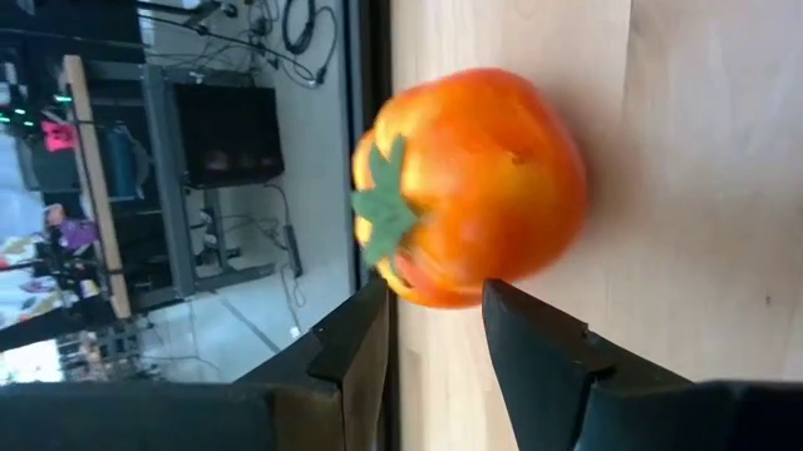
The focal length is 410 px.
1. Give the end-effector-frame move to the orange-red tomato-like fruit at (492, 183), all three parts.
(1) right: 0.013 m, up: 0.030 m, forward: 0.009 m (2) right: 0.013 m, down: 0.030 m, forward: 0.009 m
(1)
